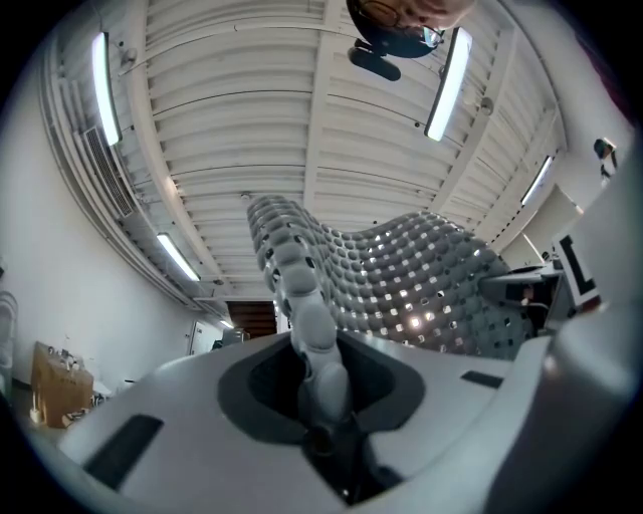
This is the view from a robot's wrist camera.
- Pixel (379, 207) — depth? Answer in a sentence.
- That's 1.95 m.
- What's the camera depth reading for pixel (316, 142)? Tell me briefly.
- Depth: 1.16 m.
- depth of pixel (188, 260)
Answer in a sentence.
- That's 2.24 m.
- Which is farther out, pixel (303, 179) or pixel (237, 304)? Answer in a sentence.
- The farther one is pixel (237, 304).
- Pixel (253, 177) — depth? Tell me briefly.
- Depth: 1.44 m.
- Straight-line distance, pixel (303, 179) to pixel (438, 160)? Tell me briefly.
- Roughly 1.69 m in a straight line.
